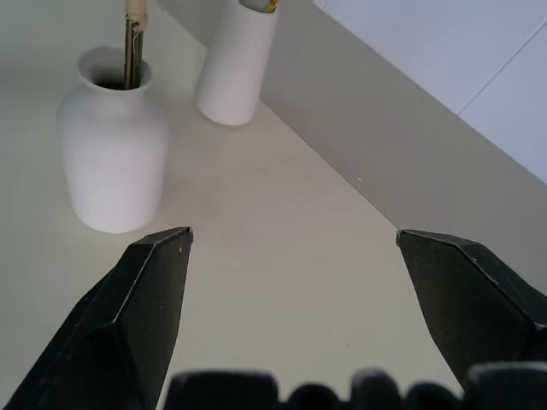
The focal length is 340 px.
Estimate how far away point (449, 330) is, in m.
0.08
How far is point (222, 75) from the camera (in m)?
0.38
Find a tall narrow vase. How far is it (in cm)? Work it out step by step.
Location: (236, 61)
Endpoints: (208, 52), (266, 66)
Span in pixels = √((266 − 208)² + (66 − 52)²) = 60 px
Real span ≈ 7.2 cm
Distance from the camera = focal length × real span / span in pixels = 340 × 7.2 / 60 = 40.8 cm
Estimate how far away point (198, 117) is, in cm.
44.6
